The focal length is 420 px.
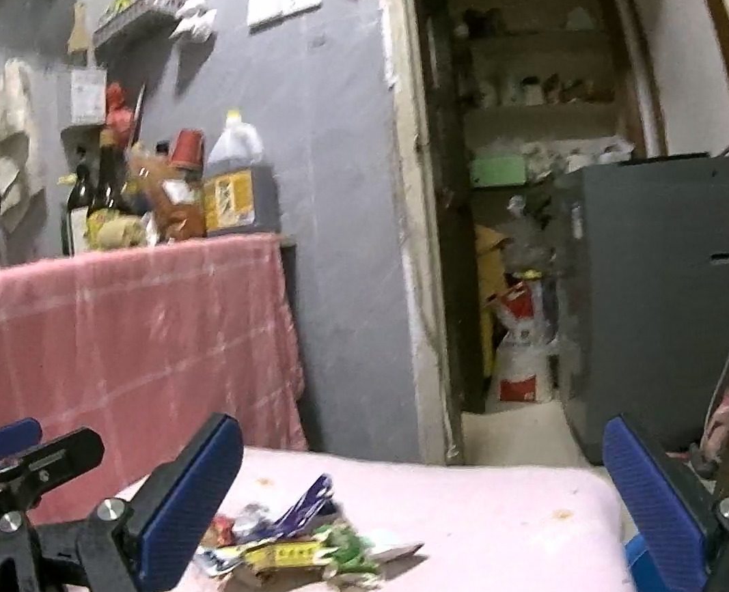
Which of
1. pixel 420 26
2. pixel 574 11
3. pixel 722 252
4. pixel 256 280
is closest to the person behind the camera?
pixel 256 280

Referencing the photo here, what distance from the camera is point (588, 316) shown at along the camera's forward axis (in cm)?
98.6

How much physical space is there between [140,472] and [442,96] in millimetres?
1478

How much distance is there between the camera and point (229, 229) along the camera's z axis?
72.6 centimetres

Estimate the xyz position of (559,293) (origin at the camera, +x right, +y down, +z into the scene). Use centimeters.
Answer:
(69.4, -0.8, 138.8)

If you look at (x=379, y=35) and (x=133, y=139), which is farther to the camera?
(x=133, y=139)

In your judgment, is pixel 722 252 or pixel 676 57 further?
pixel 676 57

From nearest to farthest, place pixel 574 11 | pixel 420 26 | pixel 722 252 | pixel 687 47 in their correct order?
pixel 420 26 → pixel 722 252 → pixel 687 47 → pixel 574 11

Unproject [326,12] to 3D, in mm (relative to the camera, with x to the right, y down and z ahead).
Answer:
(-91, -552, 684)

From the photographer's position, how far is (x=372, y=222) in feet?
2.389

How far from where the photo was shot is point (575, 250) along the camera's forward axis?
1.073 m

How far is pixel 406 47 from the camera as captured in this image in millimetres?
668

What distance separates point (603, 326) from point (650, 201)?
0.349 m

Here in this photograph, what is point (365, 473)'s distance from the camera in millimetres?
388

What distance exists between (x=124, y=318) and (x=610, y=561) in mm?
496

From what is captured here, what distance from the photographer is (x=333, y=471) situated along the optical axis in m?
0.396

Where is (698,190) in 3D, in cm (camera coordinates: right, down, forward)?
(85.1, -28.2, 80.3)

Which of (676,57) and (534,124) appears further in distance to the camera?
(534,124)

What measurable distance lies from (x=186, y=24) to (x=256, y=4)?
0.544 feet

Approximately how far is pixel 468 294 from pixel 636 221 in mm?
724

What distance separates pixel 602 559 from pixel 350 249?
63.0 centimetres

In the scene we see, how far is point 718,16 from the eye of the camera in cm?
48.3

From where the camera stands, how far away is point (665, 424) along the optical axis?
920mm
